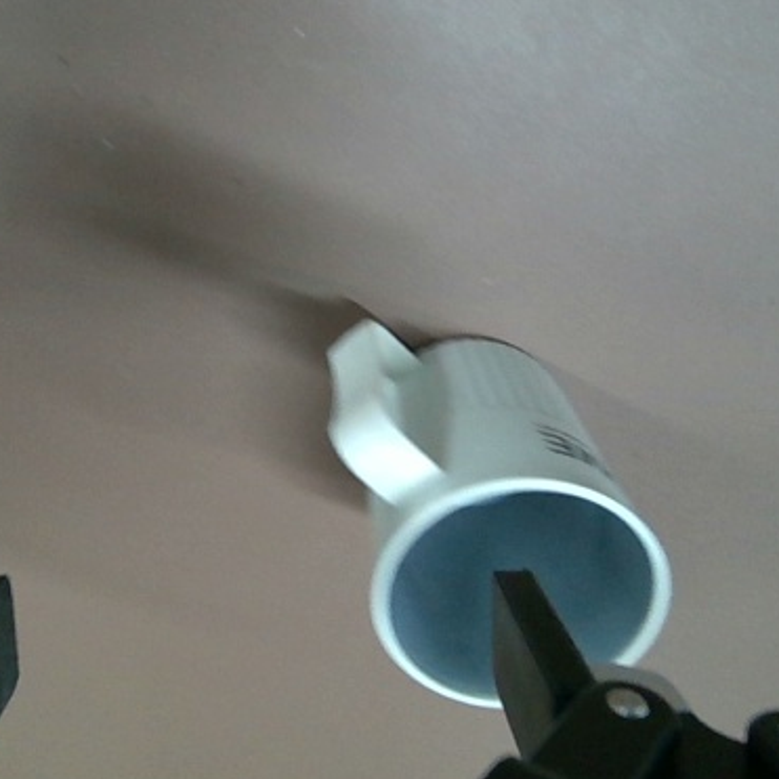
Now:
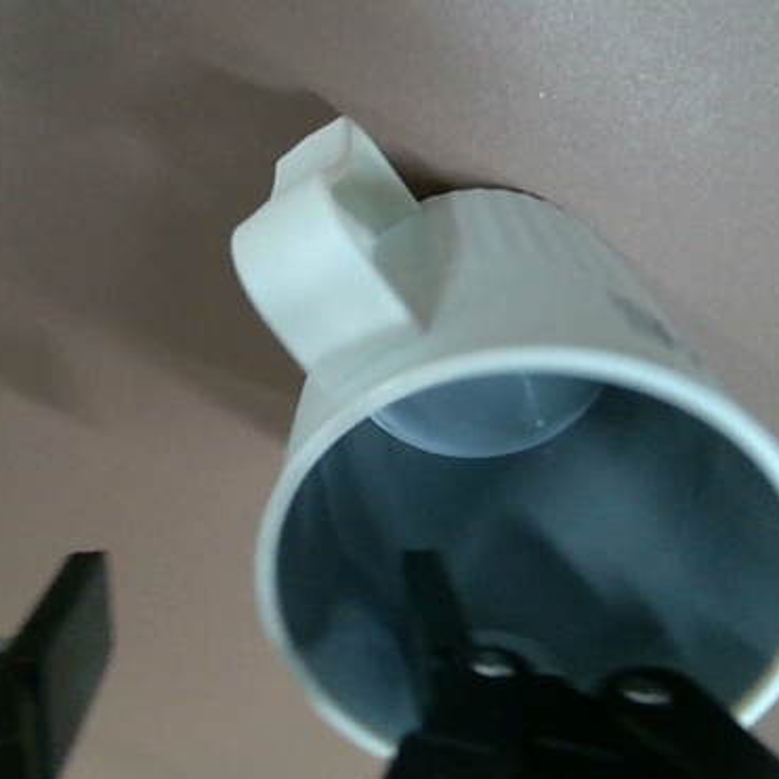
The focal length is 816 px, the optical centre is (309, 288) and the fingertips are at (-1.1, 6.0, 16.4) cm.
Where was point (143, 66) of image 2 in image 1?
[230, 290]
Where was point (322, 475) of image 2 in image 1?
[404, 563]
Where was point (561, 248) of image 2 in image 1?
[509, 390]
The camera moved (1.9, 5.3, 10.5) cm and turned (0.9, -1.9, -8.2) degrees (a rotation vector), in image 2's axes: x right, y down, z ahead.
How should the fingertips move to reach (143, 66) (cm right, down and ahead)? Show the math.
Match in image 1: (230, 290)
Lens distortion: small
Without the rotation = (230, 290) rotated by (-0.9, 1.9, 8.2) degrees = (257, 293)
Shift in y = 293 − 66 = 227 px
Pixels from centre = 293 − 288 = 5 px
Depth = (focal length × move down − pixels from centre × move ahead) / shift = (816 × 5.3 − 5 × 10.5) / 227 = (4324.8 − 52.5) / 227 = 4272.3 / 227 = 18.8 cm
Right of the camera = (x − centre x) × depth / focal length = (143 − 309) × 18.8 / 816 = -3.8 cm
Down from the camera = (y − centre y) × depth / focal length = (66 − 288) × 18.8 / 816 = -5.1 cm
From the fingertips = (right, down, depth) − fingertips = (-3.8, -5.1, 18.8) − (-1.1, 6.0, 16.4) = (-2.7, -11.1, 2.4) cm
Between the fingers? no
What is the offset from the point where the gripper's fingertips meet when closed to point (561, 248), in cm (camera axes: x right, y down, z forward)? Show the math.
Match in image 1: (509, 390)
Lens distortion: small
Without the rotation = (509, 390) rotated by (-0.9, 1.9, 8.2) degrees = (521, 434)
Shift in y = 434 − 248 = 186 px
Pixels from centre = 434 − 288 = 146 px
Depth = (focal length × move down − pixels from centre × move ahead) / shift = (816 × 5.3 − 146 × 10.5) / 186 = (4324.8 − 1533) / 186 = 2791.8 / 186 = 15.0 cm
Right of the camera = (x − centre x) × depth / focal length = (561 − 309) × 15.0 / 816 = 4.6 cm
Down from the camera = (y − centre y) × depth / focal length = (248 − 288) × 15.0 / 816 = -0.7 cm
From the fingertips = (right, down, depth) − fingertips = (4.6, -0.7, 15.0) − (-1.1, 6.0, 16.4) = (5.7, -6.7, -1.4) cm
Between the fingers? no
